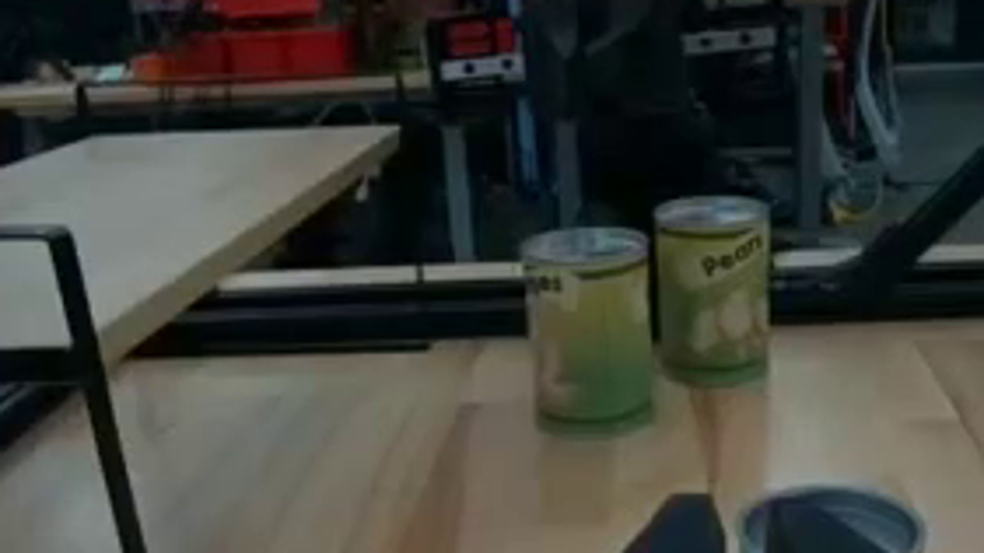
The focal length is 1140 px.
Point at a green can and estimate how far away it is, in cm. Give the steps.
Location: (586, 264)
Edge pixels: (583, 228), (596, 431)
Apparent size = sqrt((596 - 583)^2 + (431 - 228)^2) = 203 px
Actual size ≈ 11.0 cm
Depth = focal length * actual size / apparent size = 1140 * 11.0 / 203 = 61.8 cm
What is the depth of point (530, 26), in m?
0.560
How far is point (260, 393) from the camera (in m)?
0.692
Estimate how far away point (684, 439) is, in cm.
60.4
